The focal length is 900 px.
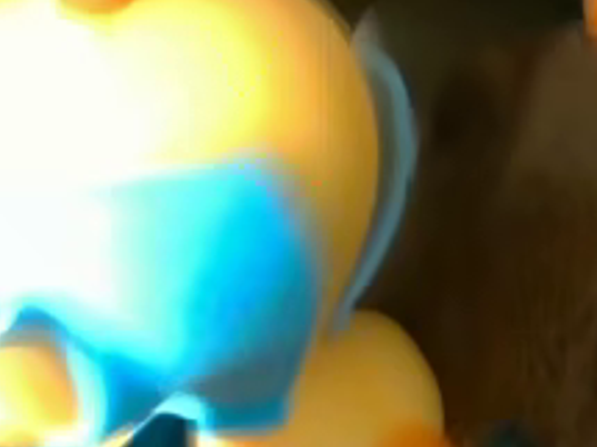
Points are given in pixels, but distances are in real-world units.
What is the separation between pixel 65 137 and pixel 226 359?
1.13 inches

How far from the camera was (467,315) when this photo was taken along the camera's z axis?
14.8 centimetres

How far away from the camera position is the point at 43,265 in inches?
3.80

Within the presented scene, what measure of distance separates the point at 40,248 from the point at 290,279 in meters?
0.03

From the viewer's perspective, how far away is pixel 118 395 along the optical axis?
0.09 metres

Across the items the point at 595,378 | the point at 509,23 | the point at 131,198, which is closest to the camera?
the point at 131,198

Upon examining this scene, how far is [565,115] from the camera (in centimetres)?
15.0

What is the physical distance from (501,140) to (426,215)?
0.061ft

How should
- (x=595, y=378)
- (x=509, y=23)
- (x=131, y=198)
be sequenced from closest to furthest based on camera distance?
(x=131, y=198) → (x=595, y=378) → (x=509, y=23)

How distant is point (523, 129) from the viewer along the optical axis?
0.15 meters

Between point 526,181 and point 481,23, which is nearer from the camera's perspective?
point 526,181

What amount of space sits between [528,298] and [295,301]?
0.202 feet

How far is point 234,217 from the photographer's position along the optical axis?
0.09 m

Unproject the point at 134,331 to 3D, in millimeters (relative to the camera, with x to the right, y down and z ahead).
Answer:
(-17, 11, 94)

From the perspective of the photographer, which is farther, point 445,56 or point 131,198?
point 445,56

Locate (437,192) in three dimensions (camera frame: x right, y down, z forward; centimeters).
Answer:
(2.5, -0.6, 16.0)

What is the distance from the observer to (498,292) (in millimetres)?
147

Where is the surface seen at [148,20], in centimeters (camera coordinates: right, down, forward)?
(-1.6, -2.2, 9.5)

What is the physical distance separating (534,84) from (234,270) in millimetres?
82

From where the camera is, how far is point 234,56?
0.310 feet

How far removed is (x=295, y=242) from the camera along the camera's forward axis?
0.315ft
